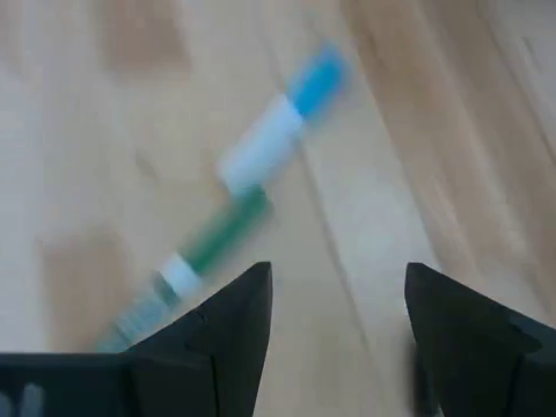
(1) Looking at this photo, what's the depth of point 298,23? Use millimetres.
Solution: 206 millimetres
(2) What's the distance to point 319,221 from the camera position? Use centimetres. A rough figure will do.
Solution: 18 centimetres
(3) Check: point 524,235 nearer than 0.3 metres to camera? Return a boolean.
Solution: true
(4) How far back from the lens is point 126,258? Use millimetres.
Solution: 177 millimetres
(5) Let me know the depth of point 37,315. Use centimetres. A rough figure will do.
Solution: 17 centimetres
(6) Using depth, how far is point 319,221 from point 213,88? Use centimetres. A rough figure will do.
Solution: 9 centimetres
